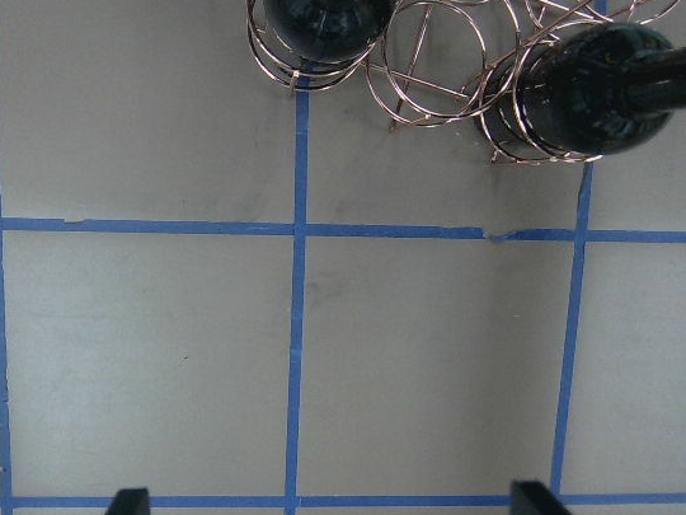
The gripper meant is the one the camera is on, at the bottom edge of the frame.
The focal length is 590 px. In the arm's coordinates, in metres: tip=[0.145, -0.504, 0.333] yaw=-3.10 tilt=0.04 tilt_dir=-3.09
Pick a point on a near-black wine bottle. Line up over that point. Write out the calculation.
Near-black wine bottle: pixel (328, 18)
Going straight down, the gripper lands at: (282, 313)
Offset right in the image ≈ 0.019 m
Offset up in the image ≈ 0.176 m
Image right, in the arm's axes = (cos(yaw), sin(yaw)) = (cos(-3.10), sin(-3.10)) = (-0.999, -0.042)
Image up, in the arm's axes = (-sin(yaw), cos(yaw)) = (0.042, -0.999)
Move = offset right * image right + offset up * image up = 0.019 * (-0.999, -0.042) + 0.176 * (0.042, -0.999) = (-0.012, -0.177) m
Target = tip + move = (0.145, -0.504) + (-0.012, -0.177) = (0.133, -0.681) m
Length of the move = sqrt((-0.012)^2 + (-0.177)^2) = 0.177 m
Lined up already (within 0.02 m)? 0.177 >= 0.02, so no
